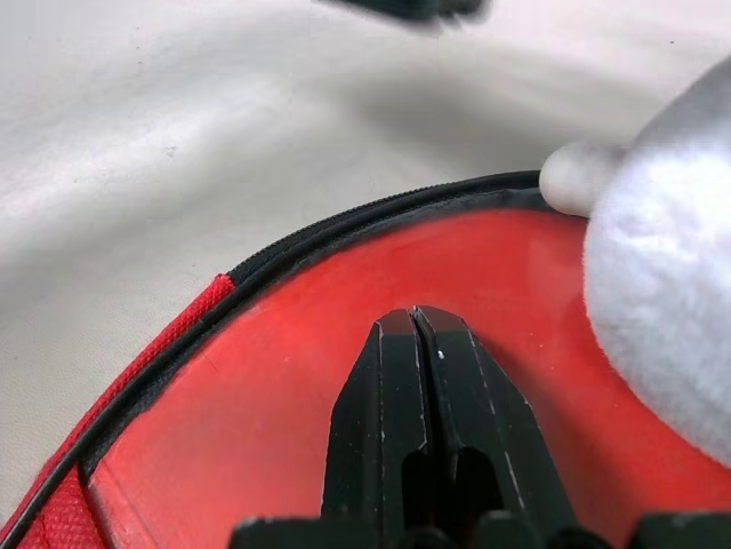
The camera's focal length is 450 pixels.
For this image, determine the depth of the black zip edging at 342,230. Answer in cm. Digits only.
12.8
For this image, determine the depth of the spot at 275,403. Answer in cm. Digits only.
10.2
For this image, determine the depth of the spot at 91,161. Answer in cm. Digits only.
19.0
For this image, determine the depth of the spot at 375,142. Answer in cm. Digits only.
17.6
